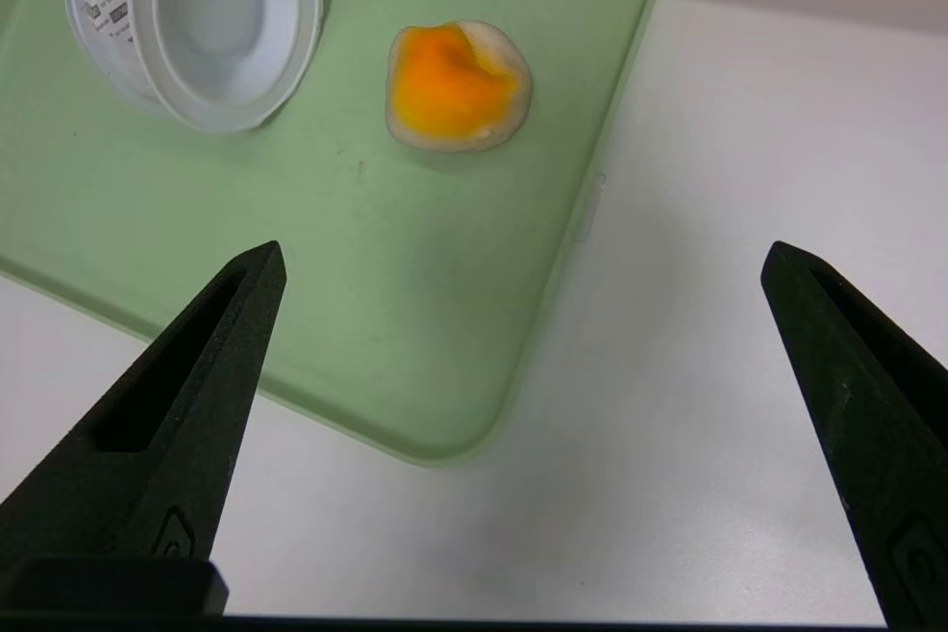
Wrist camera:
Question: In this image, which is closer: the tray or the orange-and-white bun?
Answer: the orange-and-white bun

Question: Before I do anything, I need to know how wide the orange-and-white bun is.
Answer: 5.9 cm

